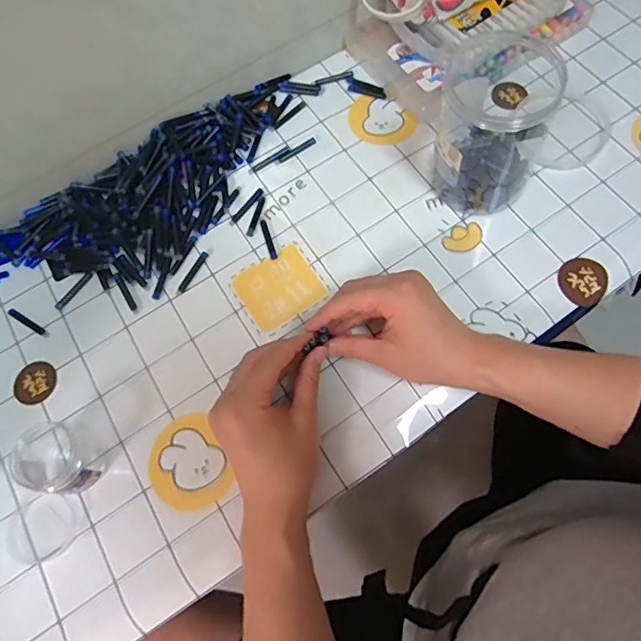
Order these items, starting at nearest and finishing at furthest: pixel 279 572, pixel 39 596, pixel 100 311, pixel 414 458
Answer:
pixel 279 572
pixel 39 596
pixel 100 311
pixel 414 458

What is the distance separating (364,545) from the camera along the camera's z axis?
112.5 centimetres

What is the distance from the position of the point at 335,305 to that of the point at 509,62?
379 mm

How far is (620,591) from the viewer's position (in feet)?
1.09

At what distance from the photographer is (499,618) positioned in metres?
0.38

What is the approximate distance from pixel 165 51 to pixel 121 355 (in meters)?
0.30

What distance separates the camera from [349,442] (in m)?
0.48

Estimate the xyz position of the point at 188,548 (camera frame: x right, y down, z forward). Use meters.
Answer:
(-0.106, 0.183, 0.463)

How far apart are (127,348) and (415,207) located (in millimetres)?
321

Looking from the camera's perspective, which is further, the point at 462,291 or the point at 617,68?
the point at 617,68

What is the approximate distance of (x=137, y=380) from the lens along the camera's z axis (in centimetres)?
51.8

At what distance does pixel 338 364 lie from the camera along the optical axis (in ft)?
1.64

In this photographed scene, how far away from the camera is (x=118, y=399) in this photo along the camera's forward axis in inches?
20.13

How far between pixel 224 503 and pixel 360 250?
263mm

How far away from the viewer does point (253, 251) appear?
549 mm

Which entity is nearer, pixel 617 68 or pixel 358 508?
pixel 617 68

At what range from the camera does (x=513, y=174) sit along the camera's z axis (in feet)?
1.71

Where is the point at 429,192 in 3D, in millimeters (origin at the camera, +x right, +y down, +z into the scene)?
(118, -138, 550)

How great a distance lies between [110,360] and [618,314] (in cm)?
138.1

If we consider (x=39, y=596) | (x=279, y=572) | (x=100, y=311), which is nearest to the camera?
(x=279, y=572)

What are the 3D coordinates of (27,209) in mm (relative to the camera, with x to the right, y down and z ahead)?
(-316, -123, 584)

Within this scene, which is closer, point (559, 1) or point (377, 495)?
point (559, 1)

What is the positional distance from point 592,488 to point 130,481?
42.6 centimetres
